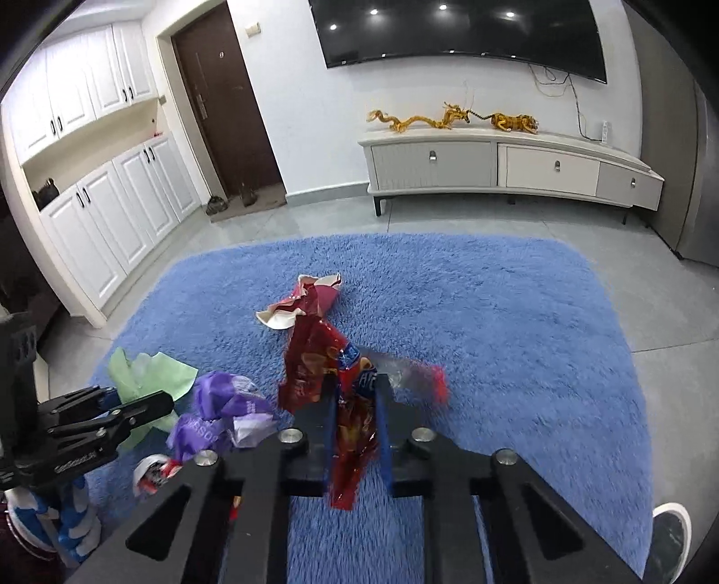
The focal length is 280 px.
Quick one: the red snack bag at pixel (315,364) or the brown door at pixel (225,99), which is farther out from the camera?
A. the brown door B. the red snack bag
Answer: A
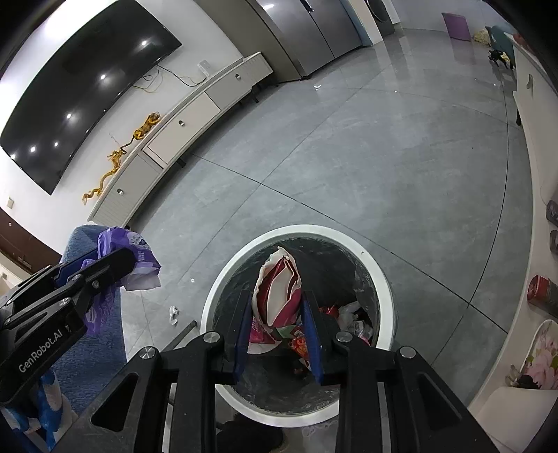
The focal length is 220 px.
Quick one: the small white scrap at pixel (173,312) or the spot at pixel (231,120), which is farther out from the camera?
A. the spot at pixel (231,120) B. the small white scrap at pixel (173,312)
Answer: A
